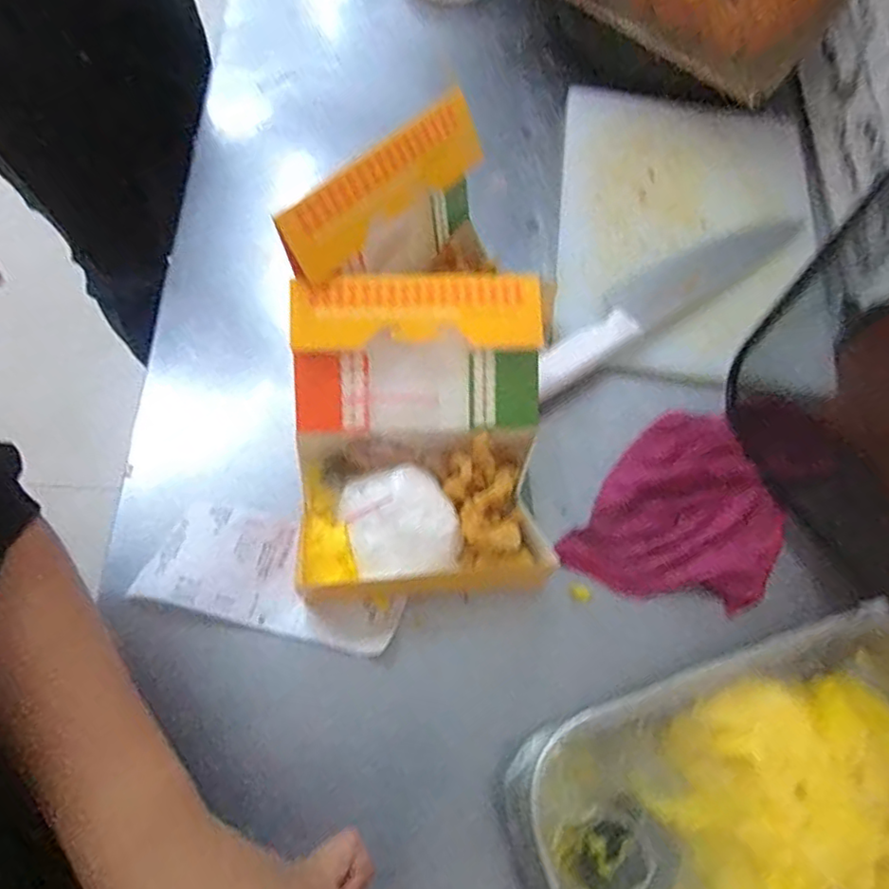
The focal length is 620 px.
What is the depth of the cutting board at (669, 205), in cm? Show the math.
Edge pixels: (680, 103), (682, 377)
Actual span across the line of sight ≈ 26.6 cm
Apparent span = √((682 − 680)² + (377 − 103)²) = 274 px
Depth = focal length × actual span / apparent span = 620 × 26.6 / 274 = 60.2 cm
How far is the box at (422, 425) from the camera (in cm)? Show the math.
Edge pixels: (422, 273), (422, 593)
Actual span across the line of sight ≈ 22.9 cm
Apparent span = 593 − 273 = 320 px
Depth = focal length × actual span / apparent span = 620 × 22.9 / 320 = 44.4 cm
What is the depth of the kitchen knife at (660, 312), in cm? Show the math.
Edge pixels: (539, 381), (800, 222)
Actual span across the line of sight ≈ 27.8 cm
Apparent span = √((800 − 539)² + (381 − 222)²) = 306 px
Depth = focal length × actual span / apparent span = 620 × 27.8 / 306 = 56.3 cm
